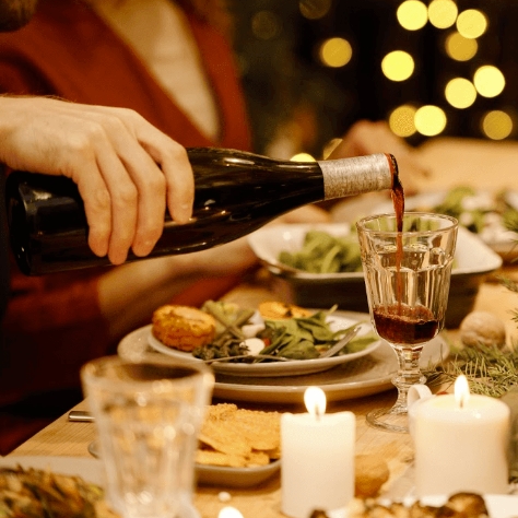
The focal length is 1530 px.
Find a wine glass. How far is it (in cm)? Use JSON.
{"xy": [407, 293], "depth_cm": 114.8}
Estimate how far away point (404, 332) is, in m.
1.139
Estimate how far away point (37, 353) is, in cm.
160.0
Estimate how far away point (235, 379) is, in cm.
120.4
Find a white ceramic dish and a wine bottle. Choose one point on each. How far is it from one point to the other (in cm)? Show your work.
White ceramic dish: pixel (294, 387), depth ≈ 116.3 cm
Wine bottle: pixel (212, 216), depth ≈ 123.0 cm
Offset in the image plane ≈ 14.8 cm
Depth offset = 123.0 - 116.3 = 6.7 cm
Total distance = √(offset in the image plane² + depth offset²) = √(14.8² + 6.7²) = 16.2 cm
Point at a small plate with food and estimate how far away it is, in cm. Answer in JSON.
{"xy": [259, 337], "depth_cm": 125.3}
